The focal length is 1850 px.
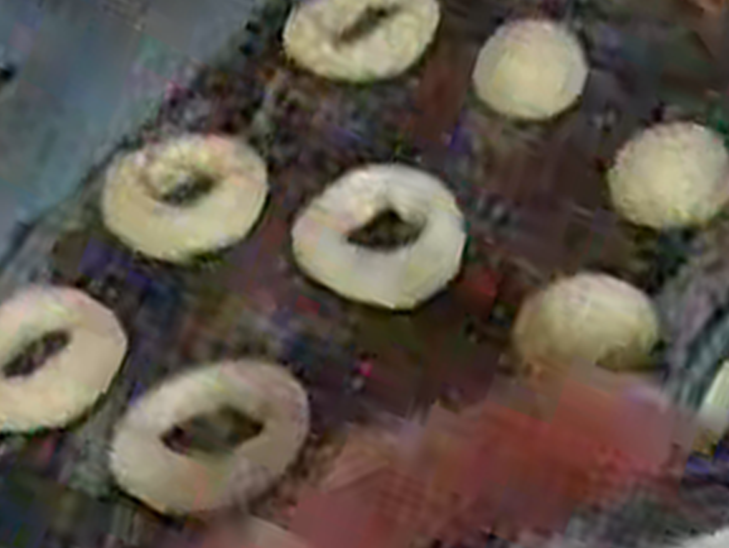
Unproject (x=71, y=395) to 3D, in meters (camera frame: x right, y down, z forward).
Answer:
(-0.132, 0.055, 0.856)

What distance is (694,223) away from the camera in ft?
2.79

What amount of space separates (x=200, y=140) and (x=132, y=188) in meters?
0.04

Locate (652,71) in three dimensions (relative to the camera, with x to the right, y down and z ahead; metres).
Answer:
(0.156, -0.109, 0.993)

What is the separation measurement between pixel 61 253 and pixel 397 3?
0.721 ft

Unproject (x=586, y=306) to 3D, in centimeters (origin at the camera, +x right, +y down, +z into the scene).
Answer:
(9.8, 1.5, 81.5)

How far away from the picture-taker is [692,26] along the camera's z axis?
38.86 inches

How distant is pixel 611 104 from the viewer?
3.222ft

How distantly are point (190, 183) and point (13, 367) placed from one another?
0.450ft

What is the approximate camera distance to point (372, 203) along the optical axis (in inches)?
35.38

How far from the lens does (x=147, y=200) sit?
0.93 metres

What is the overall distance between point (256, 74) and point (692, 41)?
235mm

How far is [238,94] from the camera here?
96.0cm

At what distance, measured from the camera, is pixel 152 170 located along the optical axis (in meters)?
0.93

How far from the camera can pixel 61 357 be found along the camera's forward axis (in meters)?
0.86

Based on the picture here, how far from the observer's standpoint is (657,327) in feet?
2.69
